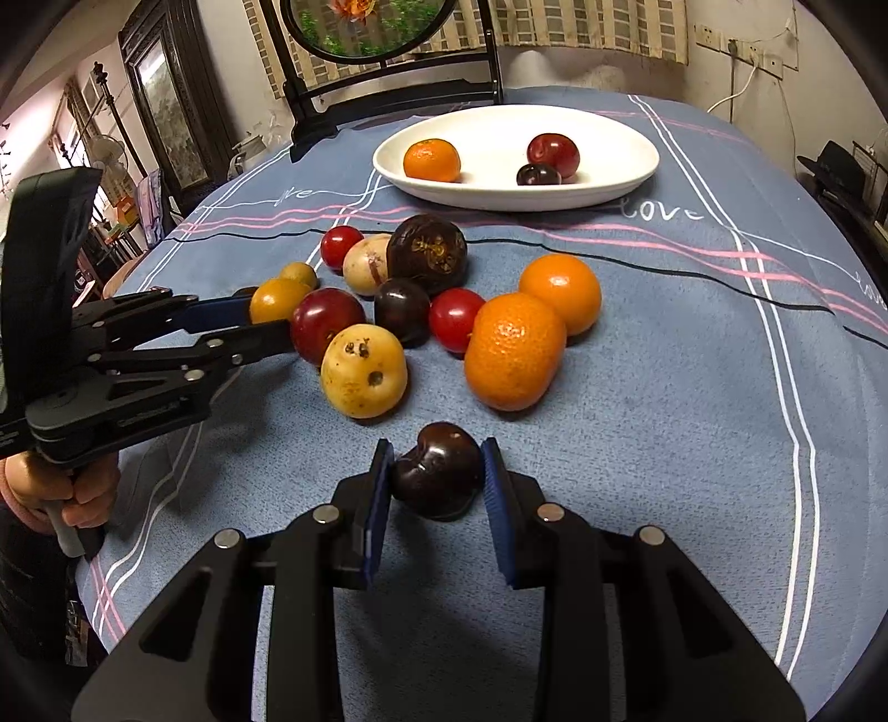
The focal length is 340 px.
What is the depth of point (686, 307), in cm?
14.5
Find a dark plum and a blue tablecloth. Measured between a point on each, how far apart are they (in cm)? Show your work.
Dark plum: pixel (439, 478), depth: about 10.2 cm
Blue tablecloth: pixel (694, 417), depth: about 11.2 cm
Gap in the image plane: about 10.7 cm
Depth gap = 11.2 - 10.2 = 1.0 cm
Straight-line distance = sqrt(gap in the image plane^2 + depth gap^2) = sqrt(10.7^2 + 1.0^2) = 10.7 cm
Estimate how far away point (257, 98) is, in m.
1.008
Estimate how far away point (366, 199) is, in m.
0.280
